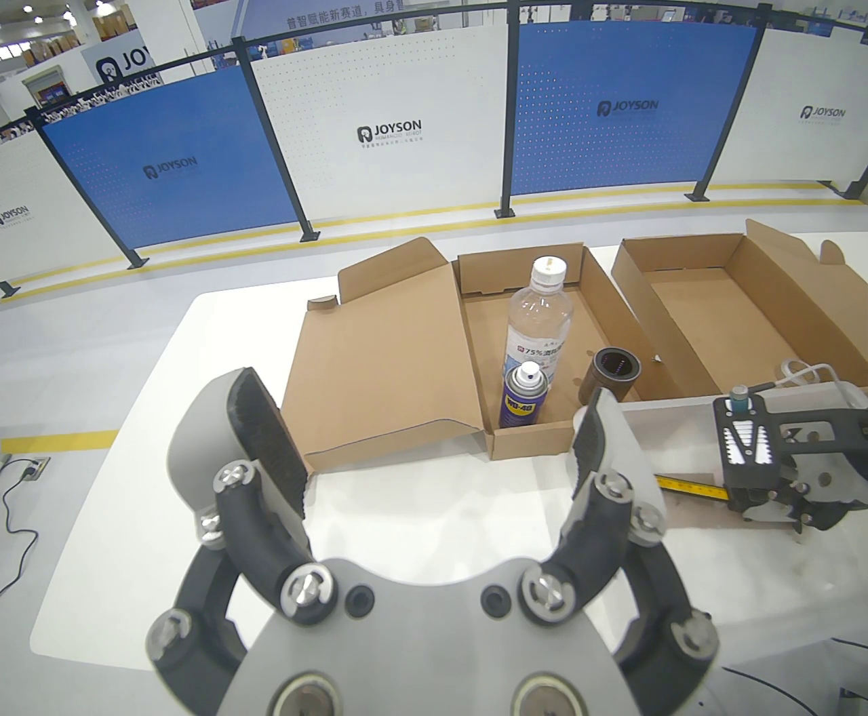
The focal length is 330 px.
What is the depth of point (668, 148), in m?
2.117
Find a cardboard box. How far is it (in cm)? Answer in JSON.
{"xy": [396, 366], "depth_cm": 42.5}
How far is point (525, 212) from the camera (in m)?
2.357
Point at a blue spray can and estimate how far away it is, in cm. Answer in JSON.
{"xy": [525, 384], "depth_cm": 31.6}
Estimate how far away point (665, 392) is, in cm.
36.1
